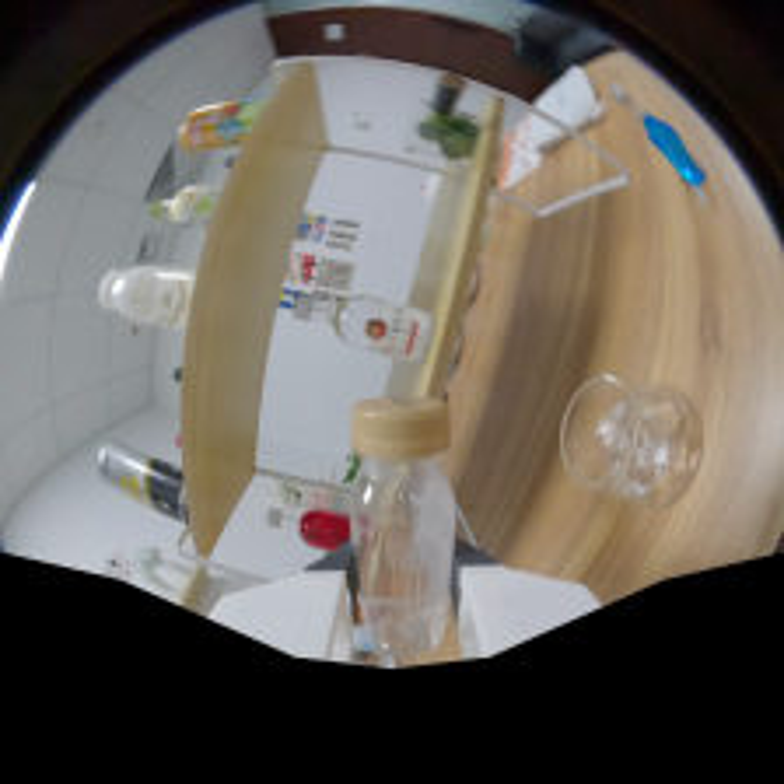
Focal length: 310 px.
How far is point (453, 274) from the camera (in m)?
0.189
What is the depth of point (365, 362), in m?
2.058
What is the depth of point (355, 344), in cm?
21.1
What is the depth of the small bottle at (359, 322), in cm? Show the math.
True size ≈ 9.7 cm
Edges: (294, 306), (427, 339)
Apparent size = √((427 - 294)² + (339 - 306)²) = 137 px
Depth = focal length · true size / apparent size = 310 · 9.7 / 137 = 21.9 cm
